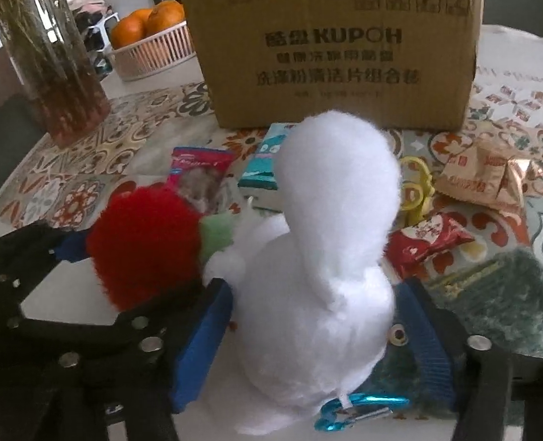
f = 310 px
<question>I'd like to know which is nearer the camera: the surface at x=526, y=256 or the surface at x=119, y=90.</question>
<answer>Should be the surface at x=526, y=256.</answer>
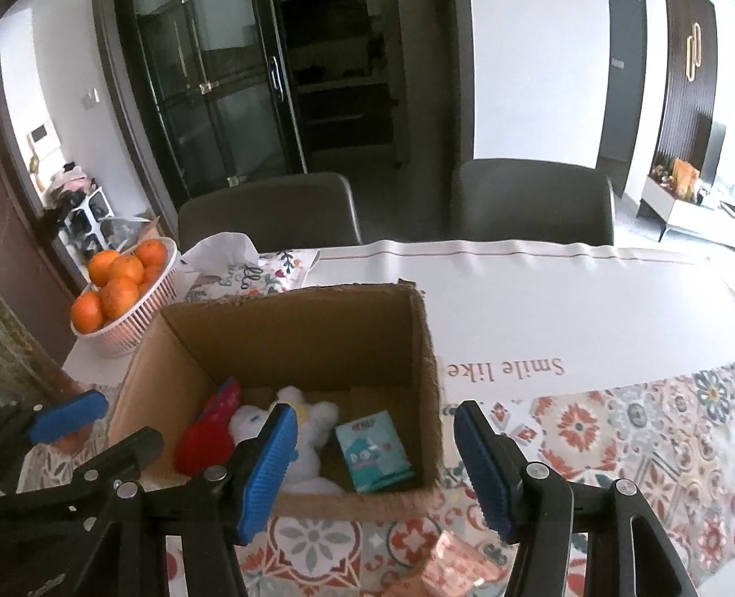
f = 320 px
<question>I'd like to know which is nearer the camera: the surface at x=430, y=231 or the surface at x=443, y=391.</question>
<answer>Should be the surface at x=443, y=391.</answer>
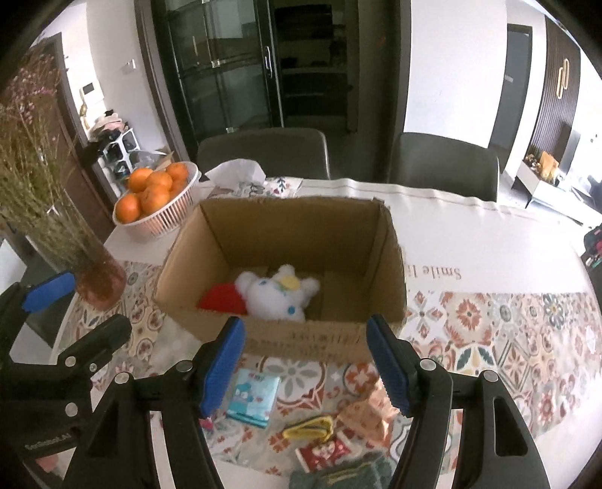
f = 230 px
<question>I'd like to know which is nearer the camera: the surface at x=488, y=233 or the surface at x=301, y=388.</question>
<answer>Should be the surface at x=301, y=388.</answer>
